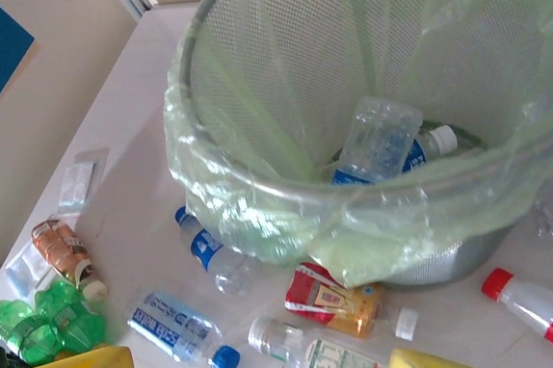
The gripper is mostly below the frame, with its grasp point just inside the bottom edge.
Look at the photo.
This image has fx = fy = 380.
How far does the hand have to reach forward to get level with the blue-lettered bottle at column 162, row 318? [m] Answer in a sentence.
The approach-axis offset between the TCP and the blue-lettered bottle at column 162, row 318 is 0.289 m.
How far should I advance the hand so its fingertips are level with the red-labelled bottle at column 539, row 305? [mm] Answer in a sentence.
Along the tool axis, the red-labelled bottle at column 539, row 305 sits beyond the tool tip by 202 mm.
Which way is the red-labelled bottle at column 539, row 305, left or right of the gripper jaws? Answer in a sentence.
The red-labelled bottle at column 539, row 305 lies to the gripper's right.
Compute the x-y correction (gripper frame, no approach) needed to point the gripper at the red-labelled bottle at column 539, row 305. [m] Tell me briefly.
Move 0.249 m right and 0.137 m down.
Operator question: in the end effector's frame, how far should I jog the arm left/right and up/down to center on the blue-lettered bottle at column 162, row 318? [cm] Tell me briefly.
You'd move 11.6 cm left and 22.6 cm down.
